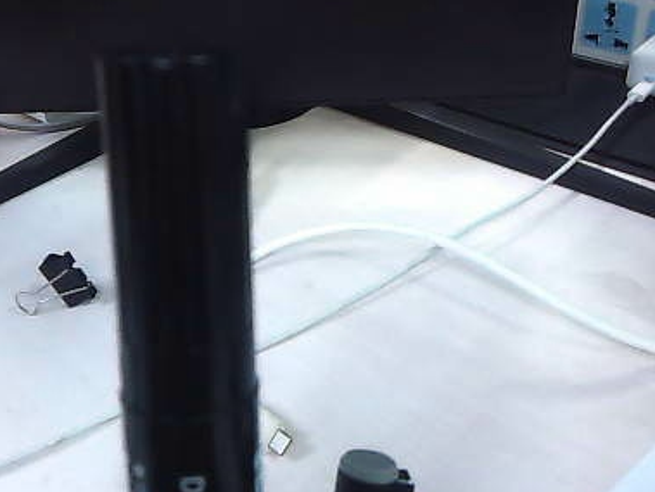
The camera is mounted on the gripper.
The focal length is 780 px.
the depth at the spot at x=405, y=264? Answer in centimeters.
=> 38.7 centimeters
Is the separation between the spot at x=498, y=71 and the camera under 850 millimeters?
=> yes
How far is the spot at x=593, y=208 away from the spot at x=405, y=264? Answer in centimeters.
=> 10.8 centimeters
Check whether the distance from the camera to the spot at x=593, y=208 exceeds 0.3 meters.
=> yes
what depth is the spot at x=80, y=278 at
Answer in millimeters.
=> 367 millimeters
